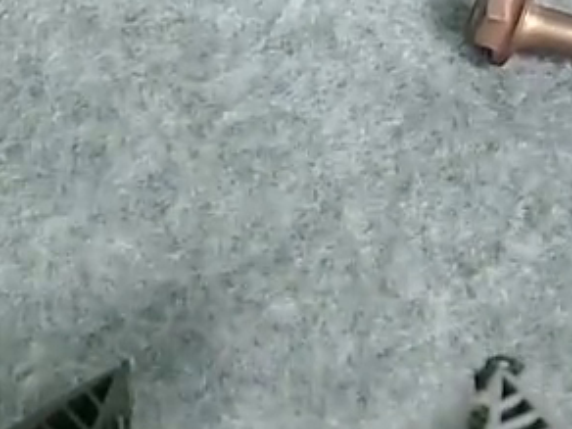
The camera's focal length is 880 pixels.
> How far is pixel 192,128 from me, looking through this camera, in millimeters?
206
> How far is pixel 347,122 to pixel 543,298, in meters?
0.058
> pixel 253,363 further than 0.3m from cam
no
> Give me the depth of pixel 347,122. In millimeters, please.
209
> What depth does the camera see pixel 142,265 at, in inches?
7.6
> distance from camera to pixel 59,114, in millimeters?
206
